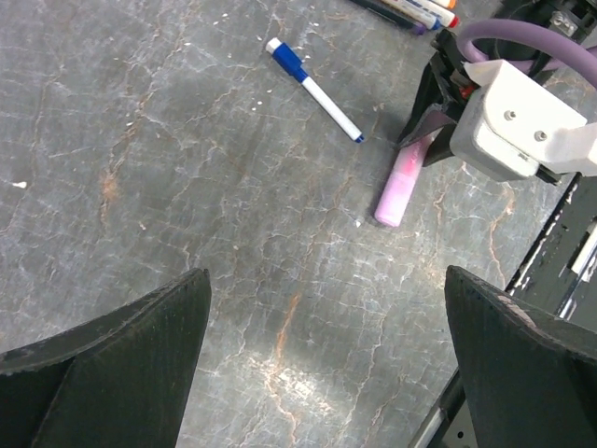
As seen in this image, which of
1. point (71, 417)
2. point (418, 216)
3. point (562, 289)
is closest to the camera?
point (71, 417)

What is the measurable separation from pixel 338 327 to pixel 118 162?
0.219 m

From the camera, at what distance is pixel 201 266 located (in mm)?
324

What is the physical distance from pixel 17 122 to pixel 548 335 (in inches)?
13.80

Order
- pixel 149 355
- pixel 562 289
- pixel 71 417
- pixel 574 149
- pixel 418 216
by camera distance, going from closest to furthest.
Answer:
pixel 71 417, pixel 149 355, pixel 574 149, pixel 418 216, pixel 562 289

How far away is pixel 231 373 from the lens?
32.4 centimetres

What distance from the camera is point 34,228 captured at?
0.302 meters

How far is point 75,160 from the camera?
310 millimetres

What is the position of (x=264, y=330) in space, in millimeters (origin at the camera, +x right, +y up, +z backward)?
(-27, -87, -331)

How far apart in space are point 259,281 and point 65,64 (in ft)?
0.715

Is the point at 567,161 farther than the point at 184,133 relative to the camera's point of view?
No

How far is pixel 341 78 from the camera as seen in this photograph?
35.6 centimetres

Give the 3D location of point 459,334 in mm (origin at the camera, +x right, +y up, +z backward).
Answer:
(52, -36, -126)

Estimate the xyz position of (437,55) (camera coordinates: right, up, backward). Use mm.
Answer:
(103, 125, -292)

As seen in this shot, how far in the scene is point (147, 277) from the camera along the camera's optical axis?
31.6cm

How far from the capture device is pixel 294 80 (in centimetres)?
34.7

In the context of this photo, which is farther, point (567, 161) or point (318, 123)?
point (318, 123)

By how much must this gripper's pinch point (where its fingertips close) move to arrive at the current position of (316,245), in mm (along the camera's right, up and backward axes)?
(6, 1, -195)

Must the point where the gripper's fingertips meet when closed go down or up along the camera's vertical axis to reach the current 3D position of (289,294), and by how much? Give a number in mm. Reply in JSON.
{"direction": "down", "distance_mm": 40}

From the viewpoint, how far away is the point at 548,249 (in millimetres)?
395

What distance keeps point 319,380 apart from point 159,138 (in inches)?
9.26

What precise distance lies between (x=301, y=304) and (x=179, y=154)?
6.14 inches

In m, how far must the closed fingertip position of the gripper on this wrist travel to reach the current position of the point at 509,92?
0.130

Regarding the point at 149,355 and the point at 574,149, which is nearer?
the point at 149,355

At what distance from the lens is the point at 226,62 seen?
33.6 centimetres

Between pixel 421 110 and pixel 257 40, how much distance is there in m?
0.149

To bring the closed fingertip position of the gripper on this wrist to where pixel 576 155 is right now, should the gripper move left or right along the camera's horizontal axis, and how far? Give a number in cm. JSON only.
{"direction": "right", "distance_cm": 11.8}
